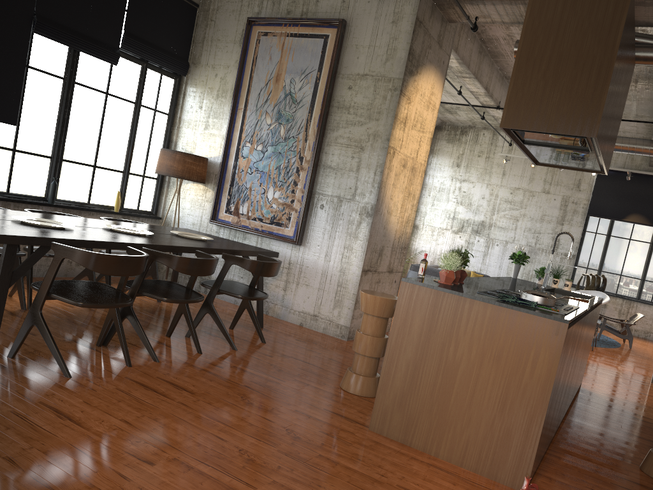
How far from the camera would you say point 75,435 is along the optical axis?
346 cm

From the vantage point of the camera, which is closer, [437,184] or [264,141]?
[264,141]

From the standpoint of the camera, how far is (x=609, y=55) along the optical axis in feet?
12.5

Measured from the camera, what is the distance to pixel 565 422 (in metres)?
5.91

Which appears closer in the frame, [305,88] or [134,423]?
[134,423]

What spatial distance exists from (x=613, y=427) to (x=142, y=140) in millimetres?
7431

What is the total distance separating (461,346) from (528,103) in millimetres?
1829

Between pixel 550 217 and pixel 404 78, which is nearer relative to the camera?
pixel 404 78

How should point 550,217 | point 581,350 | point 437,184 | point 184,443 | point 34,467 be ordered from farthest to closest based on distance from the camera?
point 437,184, point 550,217, point 581,350, point 184,443, point 34,467

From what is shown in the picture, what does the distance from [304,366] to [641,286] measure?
43.7 feet

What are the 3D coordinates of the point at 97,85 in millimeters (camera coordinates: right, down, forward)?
(-3166, -2449, 7806)

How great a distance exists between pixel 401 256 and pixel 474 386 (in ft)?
15.0

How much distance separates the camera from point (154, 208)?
9166mm

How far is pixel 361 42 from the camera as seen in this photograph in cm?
758

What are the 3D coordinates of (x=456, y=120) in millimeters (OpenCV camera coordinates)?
(4125, -4500, 17878)

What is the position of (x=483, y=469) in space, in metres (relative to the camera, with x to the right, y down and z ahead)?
(1.14, 1.50, 4.11)

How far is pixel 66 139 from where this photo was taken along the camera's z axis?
7.57 meters

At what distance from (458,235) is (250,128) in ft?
36.9

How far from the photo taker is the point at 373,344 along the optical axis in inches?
211

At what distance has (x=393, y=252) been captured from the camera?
8.31 m

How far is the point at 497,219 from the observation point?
17618mm

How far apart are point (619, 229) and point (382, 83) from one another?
11600 millimetres

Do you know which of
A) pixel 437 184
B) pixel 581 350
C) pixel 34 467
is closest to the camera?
pixel 34 467
